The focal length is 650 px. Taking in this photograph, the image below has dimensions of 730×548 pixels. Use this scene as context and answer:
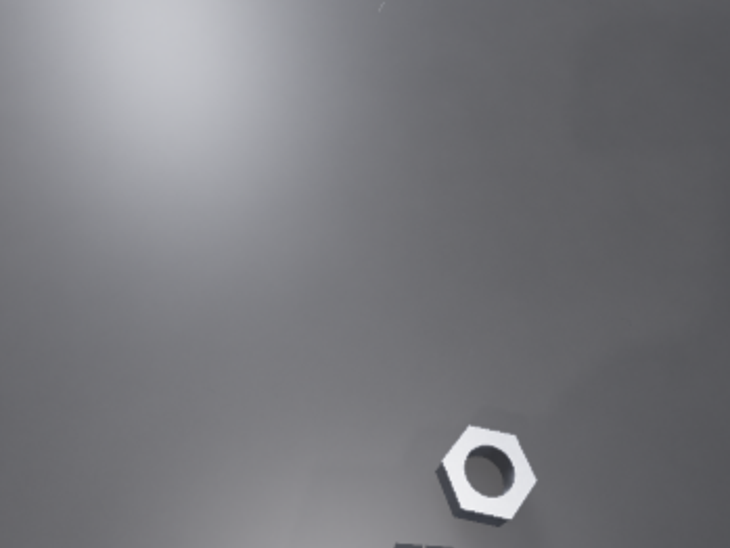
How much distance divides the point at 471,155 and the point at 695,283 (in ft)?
0.26

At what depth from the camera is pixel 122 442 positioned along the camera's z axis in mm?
162

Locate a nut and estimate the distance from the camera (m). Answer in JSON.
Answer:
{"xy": [505, 463], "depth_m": 0.162}

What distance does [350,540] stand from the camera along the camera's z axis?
15.6 cm

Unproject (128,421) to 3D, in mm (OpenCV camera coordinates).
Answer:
(-59, 37, 165)

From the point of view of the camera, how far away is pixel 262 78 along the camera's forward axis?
0.23m

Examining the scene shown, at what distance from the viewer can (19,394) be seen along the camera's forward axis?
0.17 metres

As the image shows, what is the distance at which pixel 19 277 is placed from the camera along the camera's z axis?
18.2 cm

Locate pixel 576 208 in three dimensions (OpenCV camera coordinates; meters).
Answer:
(0.069, -0.022, 0.213)

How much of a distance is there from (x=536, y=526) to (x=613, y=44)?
0.624ft

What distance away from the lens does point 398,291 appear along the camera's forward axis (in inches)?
7.52

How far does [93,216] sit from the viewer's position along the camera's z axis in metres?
0.19

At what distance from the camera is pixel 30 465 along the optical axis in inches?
6.18
